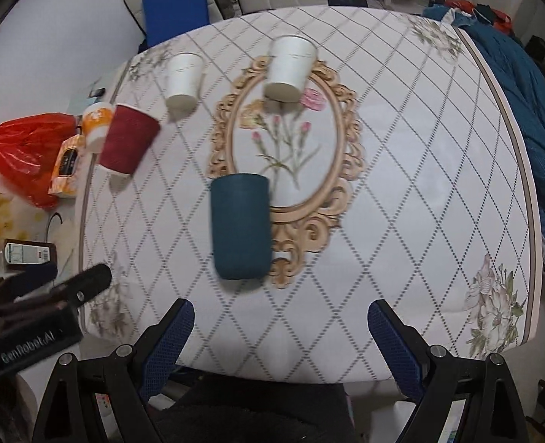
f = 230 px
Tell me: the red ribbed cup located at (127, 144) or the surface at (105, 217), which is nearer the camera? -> It looks like the red ribbed cup located at (127, 144) is nearer.
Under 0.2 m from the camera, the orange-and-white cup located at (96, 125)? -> no
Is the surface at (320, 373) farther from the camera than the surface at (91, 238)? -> no
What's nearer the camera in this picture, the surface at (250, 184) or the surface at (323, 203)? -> The surface at (250, 184) is nearer.
